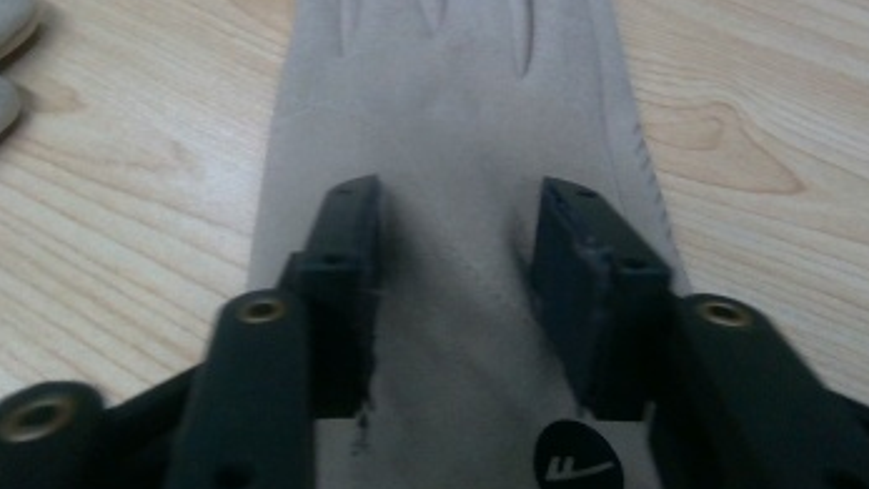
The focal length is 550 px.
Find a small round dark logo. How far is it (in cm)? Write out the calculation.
Pixel: (577, 462)
Endpoints: (534, 461), (619, 461)
Apparent size = 619 - 534 = 85 px
True size ≈ 1.2 cm
Distance from the camera = focal length * true size / apparent size = 550 * 1.2 / 85 = 7.8 cm
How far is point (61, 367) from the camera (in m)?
0.104
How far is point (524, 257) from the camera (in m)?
0.089
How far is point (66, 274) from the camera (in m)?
0.113
